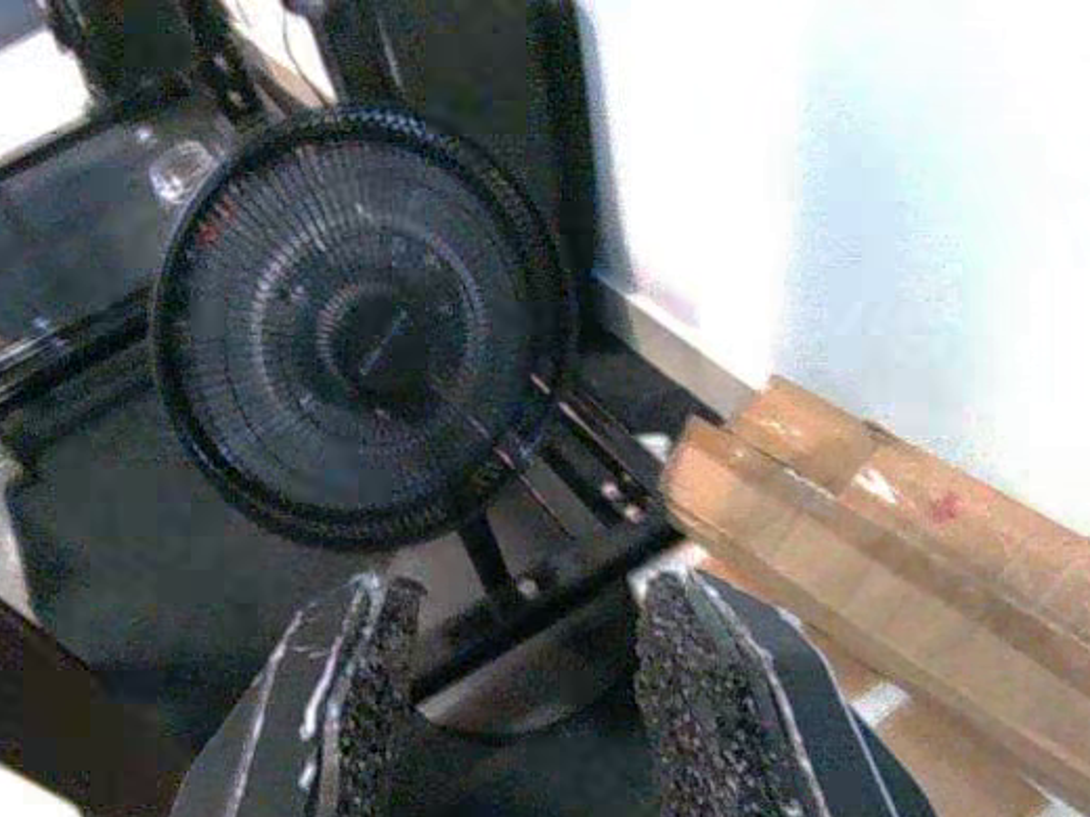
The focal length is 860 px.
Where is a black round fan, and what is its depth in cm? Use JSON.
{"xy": [363, 323], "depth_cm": 64.8}
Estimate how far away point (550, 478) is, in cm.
98.5
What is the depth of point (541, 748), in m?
0.898
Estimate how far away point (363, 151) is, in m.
0.630
